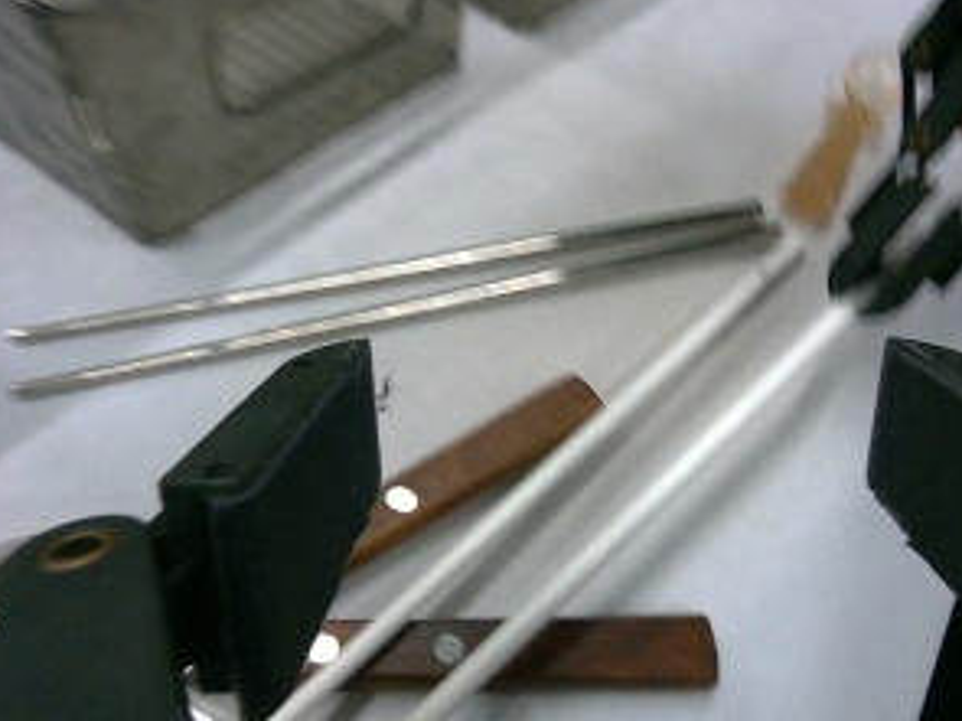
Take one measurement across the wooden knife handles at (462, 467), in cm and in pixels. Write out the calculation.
Physical span: about 1.4 cm
Edges: (450, 445), (478, 493)
Span in the image = sqrt((478 - 450)^2 + (493 - 445)^2) = 56 px
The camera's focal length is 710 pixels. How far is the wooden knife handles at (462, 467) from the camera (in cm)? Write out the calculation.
Distance from the camera = focal length * physical span / span in the image = 710 * 1.4 / 56 = 17.7 cm
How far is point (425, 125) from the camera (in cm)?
27.1
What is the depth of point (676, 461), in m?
0.200
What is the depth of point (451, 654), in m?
0.151
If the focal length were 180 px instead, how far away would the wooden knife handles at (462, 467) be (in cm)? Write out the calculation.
Distance from the camera = focal length * physical span / span in the image = 180 * 1.4 / 56 = 4.5 cm
